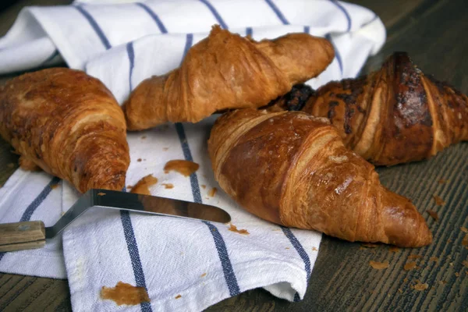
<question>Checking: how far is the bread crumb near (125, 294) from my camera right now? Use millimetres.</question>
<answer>421 mm.</answer>
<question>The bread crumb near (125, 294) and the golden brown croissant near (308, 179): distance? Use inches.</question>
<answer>That's roughly 4.7 in.</answer>
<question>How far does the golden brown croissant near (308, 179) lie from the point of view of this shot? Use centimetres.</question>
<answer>It's 44.6 cm away.</answer>
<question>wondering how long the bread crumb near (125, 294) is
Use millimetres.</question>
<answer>About 26 mm.</answer>
